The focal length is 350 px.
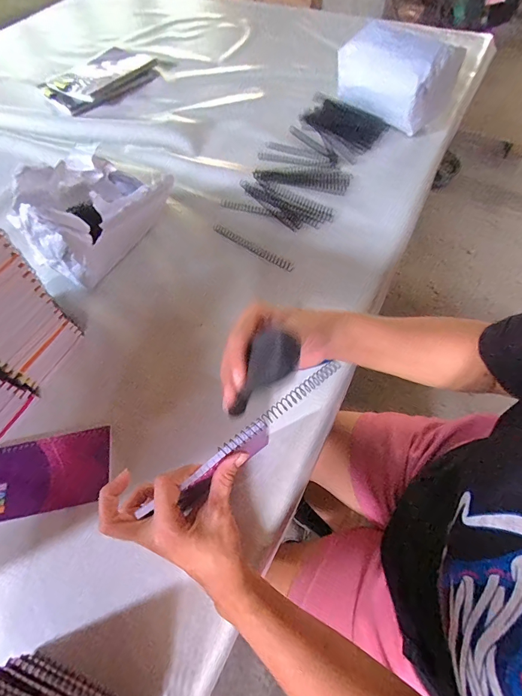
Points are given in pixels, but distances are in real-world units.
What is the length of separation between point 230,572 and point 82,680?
15.2cm

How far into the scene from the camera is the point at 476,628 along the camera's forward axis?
23.5 centimetres

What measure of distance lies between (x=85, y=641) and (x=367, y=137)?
31.53 inches

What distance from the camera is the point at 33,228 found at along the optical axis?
0.442 metres

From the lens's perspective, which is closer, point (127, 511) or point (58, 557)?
point (127, 511)

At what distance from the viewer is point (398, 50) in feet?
1.908

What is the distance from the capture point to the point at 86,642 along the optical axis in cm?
30.8

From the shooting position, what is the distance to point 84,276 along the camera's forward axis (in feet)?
1.597

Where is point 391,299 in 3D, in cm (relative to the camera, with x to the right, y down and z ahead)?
(53.3, -19.7, 143.9)

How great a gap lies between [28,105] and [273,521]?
3.128ft

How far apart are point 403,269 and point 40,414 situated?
1.445 meters

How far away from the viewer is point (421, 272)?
58.59 inches

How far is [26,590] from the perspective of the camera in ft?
1.080

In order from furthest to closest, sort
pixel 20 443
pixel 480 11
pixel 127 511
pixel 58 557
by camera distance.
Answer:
pixel 480 11 > pixel 20 443 > pixel 58 557 > pixel 127 511

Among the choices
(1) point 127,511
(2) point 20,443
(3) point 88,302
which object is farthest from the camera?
(3) point 88,302

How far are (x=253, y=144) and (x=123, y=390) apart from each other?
20.49 inches

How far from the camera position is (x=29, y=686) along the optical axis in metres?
0.265

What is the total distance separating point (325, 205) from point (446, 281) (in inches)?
44.26

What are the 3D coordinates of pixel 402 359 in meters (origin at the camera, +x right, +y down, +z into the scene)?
(0.141, 0.012, 0.350)

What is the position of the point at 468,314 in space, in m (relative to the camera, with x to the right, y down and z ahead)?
(0.844, -0.135, 1.431)

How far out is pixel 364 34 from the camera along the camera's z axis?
1.991ft

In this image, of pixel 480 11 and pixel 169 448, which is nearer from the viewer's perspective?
pixel 169 448

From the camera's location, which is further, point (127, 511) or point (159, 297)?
point (159, 297)
